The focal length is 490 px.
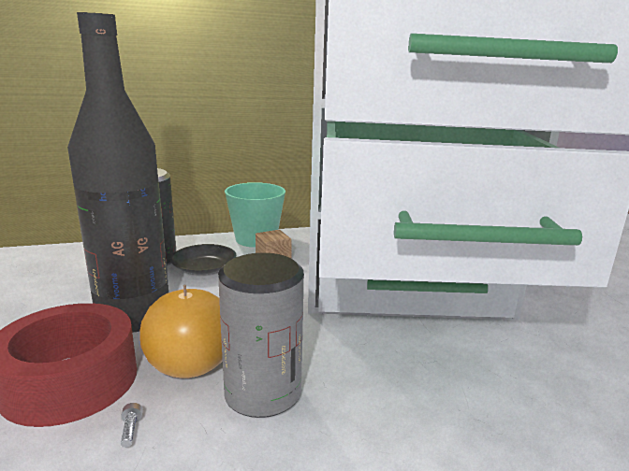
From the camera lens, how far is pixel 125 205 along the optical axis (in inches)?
18.26

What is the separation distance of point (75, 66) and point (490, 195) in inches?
31.61

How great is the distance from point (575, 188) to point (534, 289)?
1.068 feet

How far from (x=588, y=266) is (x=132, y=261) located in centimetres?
40.4

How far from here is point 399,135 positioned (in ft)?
1.758

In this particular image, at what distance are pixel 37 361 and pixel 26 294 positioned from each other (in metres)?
0.161

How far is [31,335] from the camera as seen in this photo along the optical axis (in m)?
0.439

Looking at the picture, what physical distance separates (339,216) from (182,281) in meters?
0.336

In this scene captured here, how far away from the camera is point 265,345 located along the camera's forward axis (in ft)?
1.213

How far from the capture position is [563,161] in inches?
12.79

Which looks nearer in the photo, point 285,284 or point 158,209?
point 285,284

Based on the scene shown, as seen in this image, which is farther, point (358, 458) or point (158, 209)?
point (158, 209)

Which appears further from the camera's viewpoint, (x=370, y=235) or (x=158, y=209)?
(x=158, y=209)

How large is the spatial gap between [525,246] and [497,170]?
6.3cm

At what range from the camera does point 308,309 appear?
552 mm

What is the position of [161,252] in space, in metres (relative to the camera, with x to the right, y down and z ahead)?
(-0.157, 0.018, 0.512)

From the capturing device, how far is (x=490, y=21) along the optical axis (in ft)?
1.001

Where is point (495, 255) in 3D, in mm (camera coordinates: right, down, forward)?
(134, 15, 352)

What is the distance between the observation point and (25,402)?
381 mm

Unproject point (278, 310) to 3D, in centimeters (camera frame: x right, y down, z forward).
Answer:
(-2.6, 5.6, 36.2)

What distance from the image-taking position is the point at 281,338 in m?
0.373
